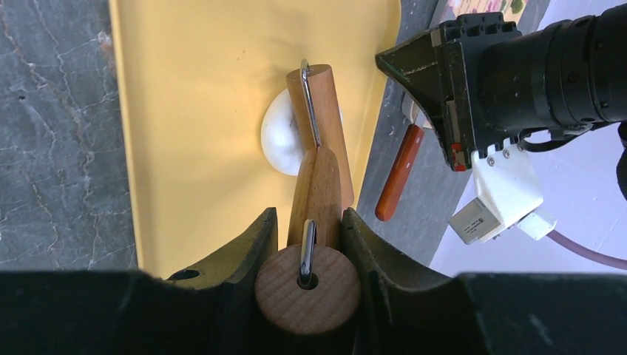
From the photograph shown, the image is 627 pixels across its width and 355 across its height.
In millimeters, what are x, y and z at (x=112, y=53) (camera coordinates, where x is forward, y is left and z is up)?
(155, 98, 61)

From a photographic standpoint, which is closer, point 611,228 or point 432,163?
point 432,163

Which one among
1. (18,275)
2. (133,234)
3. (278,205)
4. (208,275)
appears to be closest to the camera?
(18,275)

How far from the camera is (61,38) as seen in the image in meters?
0.141

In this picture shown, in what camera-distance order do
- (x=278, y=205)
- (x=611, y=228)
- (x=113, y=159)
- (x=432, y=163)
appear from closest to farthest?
1. (x=113, y=159)
2. (x=278, y=205)
3. (x=432, y=163)
4. (x=611, y=228)

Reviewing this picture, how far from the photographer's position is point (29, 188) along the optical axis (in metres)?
0.155

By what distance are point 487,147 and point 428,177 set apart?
0.303 meters

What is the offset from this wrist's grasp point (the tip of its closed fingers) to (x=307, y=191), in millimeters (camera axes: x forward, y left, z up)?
(-3, 0, 11)

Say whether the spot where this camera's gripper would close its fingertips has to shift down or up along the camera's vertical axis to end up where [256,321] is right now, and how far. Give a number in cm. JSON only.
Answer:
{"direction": "down", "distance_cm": 2.2}

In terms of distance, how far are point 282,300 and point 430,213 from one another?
1.794ft

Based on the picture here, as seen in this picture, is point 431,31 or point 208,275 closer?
point 208,275

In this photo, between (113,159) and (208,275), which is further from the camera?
(113,159)

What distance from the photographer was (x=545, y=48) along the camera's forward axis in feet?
0.550

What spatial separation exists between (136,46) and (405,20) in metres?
0.242

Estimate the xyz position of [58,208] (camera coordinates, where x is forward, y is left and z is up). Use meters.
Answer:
(0.167, 0.134, -0.016)

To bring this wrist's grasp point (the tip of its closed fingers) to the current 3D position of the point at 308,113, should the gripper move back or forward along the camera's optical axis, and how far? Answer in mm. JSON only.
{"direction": "forward", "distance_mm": 39}

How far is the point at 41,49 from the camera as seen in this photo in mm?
138

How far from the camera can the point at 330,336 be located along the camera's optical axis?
7.8 centimetres

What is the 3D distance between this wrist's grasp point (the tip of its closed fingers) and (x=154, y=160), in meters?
0.105

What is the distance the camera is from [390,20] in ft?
0.907

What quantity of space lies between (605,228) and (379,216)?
458mm

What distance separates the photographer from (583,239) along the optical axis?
0.562 metres

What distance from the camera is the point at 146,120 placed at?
0.585 feet

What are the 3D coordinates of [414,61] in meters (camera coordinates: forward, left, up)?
(0.250, -0.081, 0.092)

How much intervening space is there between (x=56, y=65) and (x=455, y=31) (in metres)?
0.212

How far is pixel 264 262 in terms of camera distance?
103 mm

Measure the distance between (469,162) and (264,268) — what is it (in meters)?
0.168
